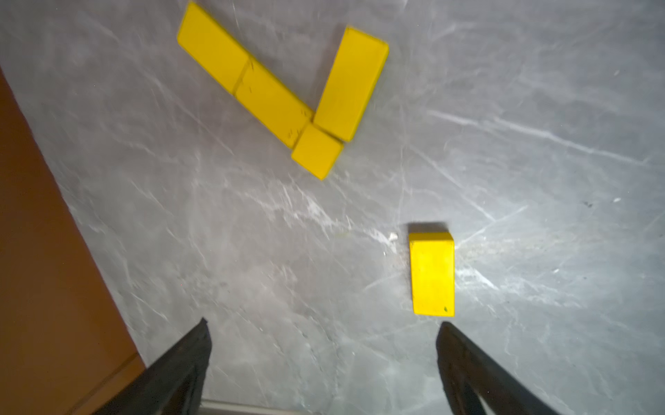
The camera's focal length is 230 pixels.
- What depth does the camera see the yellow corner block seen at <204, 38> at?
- Somewhere near 17.4 cm.
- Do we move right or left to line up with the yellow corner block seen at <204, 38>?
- For the yellow corner block seen at <204, 38>, it's left.
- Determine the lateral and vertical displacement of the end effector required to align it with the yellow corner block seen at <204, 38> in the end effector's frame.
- To line the gripper up with the yellow corner block seen at <204, 38> in its own frame, it should move 9.0 cm left and 11.3 cm up.
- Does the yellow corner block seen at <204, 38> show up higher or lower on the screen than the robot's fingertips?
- The yellow corner block seen at <204, 38> is higher in the image.
